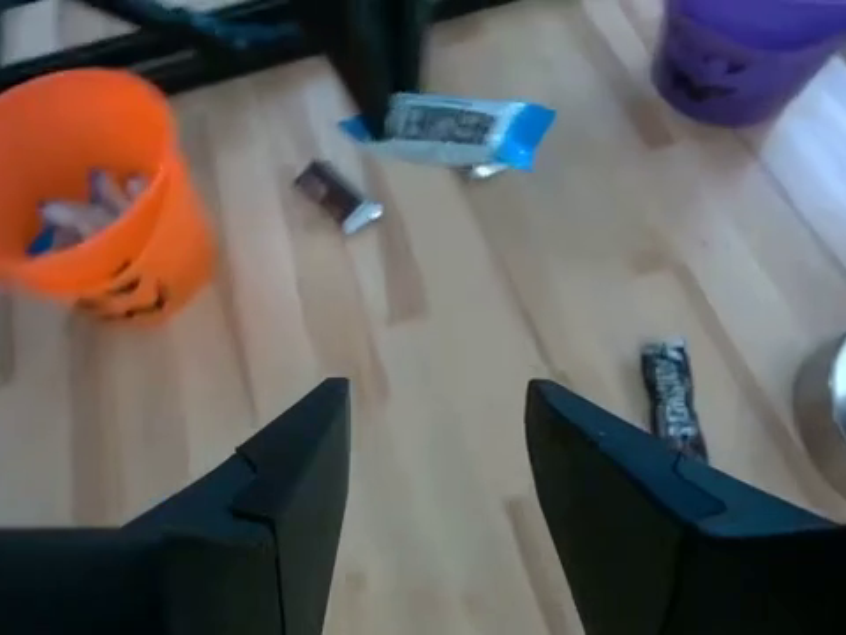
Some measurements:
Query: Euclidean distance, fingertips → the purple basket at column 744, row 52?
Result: 38.2 centimeters.
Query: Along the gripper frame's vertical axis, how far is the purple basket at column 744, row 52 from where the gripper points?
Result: 8.5 centimeters up.
